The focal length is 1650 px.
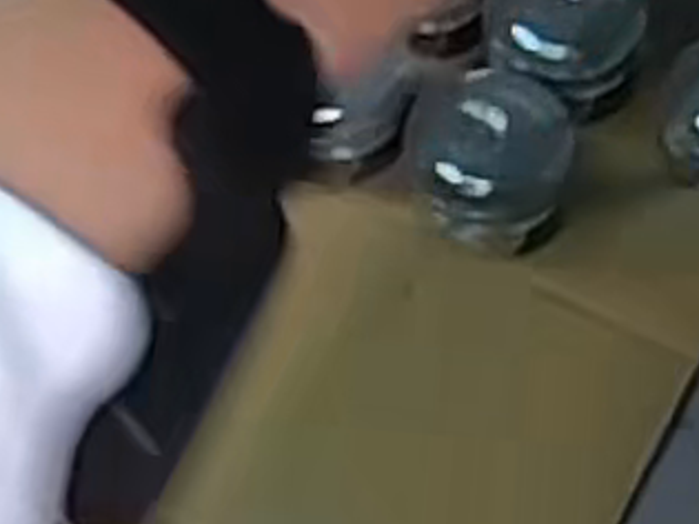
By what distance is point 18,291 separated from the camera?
0.716 ft

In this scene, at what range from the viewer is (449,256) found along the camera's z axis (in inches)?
32.64

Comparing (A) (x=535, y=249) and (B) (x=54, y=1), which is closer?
(B) (x=54, y=1)

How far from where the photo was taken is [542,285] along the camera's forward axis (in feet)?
2.724

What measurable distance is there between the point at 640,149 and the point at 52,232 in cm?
65.3

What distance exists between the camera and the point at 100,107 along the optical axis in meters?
0.241

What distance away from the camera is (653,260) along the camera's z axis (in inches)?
32.83

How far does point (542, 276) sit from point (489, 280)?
2.7 cm

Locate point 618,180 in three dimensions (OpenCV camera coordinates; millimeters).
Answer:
(138, -41, 842)

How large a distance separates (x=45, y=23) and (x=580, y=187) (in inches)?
24.44

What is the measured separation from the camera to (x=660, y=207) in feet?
2.747

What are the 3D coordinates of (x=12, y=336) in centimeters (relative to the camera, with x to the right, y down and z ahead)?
(-4.2, 0.9, 21.7)

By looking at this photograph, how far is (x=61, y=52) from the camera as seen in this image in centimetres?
24.0

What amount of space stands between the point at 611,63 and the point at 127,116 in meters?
0.610

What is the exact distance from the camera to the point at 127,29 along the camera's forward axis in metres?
0.240

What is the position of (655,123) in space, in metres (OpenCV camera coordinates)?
(0.157, -0.071, 0.839)

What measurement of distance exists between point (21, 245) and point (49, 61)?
0.034 metres

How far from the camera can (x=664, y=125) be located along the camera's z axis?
2.736 ft

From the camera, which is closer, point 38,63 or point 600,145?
point 38,63

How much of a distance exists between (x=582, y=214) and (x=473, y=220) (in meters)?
0.061

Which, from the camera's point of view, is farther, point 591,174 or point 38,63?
point 591,174
